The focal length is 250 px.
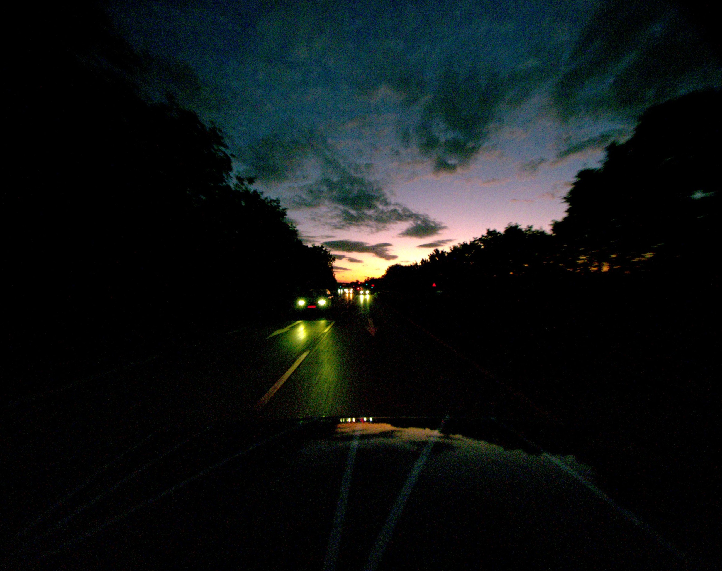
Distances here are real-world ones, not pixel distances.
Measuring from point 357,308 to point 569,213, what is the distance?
747 inches

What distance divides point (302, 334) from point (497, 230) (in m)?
33.5

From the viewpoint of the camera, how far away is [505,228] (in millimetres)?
31913

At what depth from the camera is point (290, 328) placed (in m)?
11.1

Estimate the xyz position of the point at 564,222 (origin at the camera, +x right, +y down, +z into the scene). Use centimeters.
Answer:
(1590, -514, 1992)

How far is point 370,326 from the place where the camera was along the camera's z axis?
1110 centimetres

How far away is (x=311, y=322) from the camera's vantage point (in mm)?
12816

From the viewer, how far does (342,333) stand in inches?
384

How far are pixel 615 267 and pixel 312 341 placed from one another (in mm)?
23056

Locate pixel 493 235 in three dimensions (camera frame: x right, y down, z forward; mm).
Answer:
(17562, -7049, 34085)

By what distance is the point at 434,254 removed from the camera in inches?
2350

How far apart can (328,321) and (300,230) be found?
1085 inches

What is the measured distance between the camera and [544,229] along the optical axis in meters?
24.1

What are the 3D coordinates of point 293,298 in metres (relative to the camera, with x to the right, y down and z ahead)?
(-10.81, 1.56, 39.78)

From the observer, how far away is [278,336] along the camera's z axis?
9.28 metres

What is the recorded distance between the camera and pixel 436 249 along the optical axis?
59.7 metres
